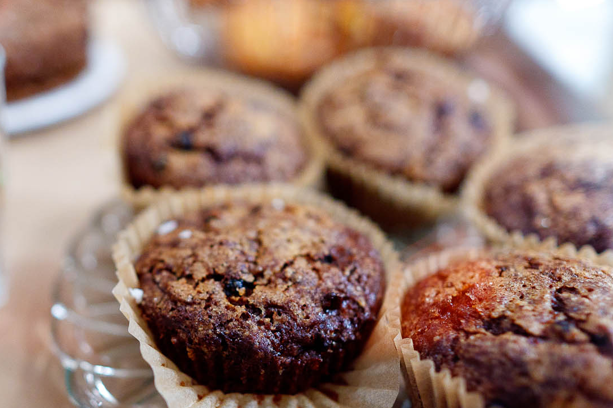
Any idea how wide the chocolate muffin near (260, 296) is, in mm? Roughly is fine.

around 66 millimeters

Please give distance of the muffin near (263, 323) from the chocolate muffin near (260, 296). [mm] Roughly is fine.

around 8 millimeters

